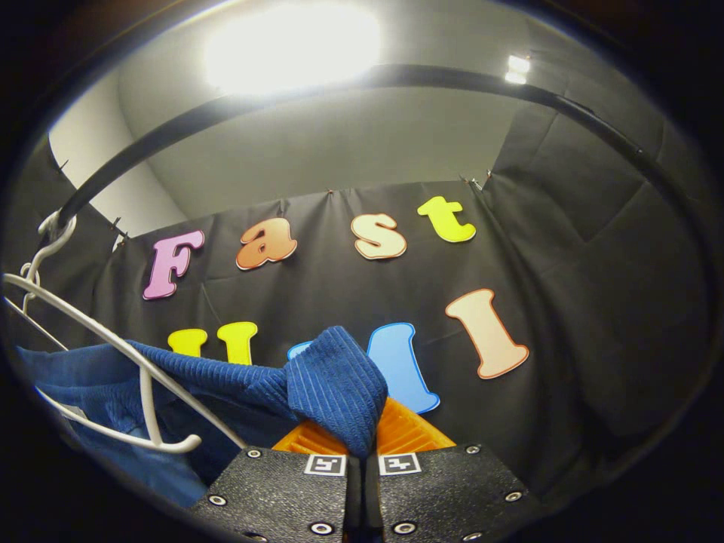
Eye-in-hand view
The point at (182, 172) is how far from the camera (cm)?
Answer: 145.7 centimeters.
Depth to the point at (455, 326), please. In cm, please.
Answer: 61.0 centimeters.
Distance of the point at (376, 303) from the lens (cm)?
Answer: 65.9 centimeters.
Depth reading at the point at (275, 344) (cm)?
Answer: 57.0 centimeters.
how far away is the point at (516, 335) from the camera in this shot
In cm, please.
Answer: 58.0 centimeters.
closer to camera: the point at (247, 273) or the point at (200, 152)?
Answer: The point at (247, 273).
